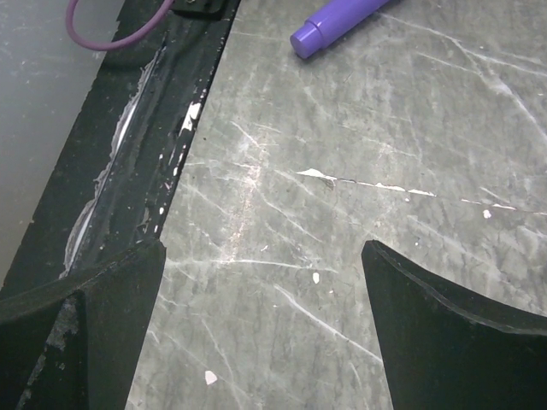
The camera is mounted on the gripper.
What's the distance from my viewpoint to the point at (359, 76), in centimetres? 34.5 cm.
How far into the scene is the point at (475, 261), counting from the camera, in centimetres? 27.7 cm.
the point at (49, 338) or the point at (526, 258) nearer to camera The point at (49, 338).
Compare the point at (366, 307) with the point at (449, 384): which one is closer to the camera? The point at (449, 384).
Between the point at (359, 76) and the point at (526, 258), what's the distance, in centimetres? 20.6 cm.
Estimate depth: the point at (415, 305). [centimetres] 9.4 cm.
